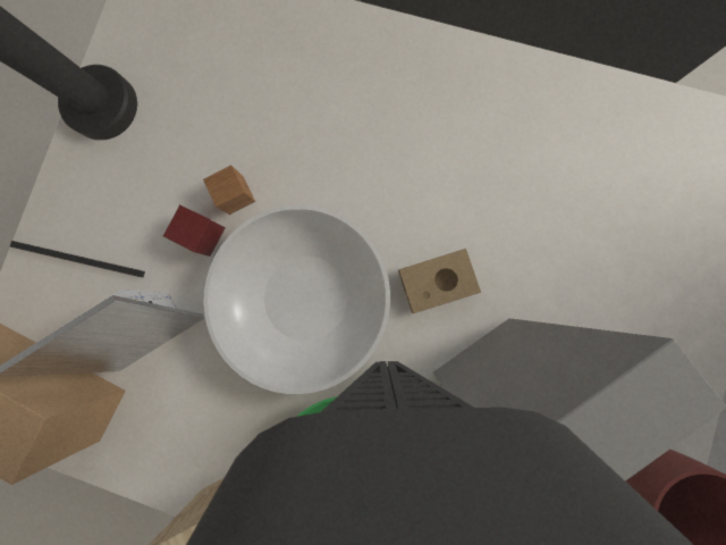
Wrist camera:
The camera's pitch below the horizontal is 84°.
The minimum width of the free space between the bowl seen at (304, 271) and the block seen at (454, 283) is 2.4cm.
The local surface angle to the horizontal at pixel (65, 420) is 90°.
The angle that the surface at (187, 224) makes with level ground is 0°.
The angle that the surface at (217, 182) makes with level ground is 0°.
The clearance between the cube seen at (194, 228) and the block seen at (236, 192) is 1.5cm.
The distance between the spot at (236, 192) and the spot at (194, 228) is 6.1cm.
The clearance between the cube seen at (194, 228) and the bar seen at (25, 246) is 5.7cm.
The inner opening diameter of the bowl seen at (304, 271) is 18.6cm.
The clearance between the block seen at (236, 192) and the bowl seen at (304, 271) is 3.8cm.
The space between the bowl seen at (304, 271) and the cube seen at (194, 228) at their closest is 3.1cm.
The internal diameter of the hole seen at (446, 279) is 2.6cm.
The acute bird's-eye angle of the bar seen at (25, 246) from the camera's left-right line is 13°.
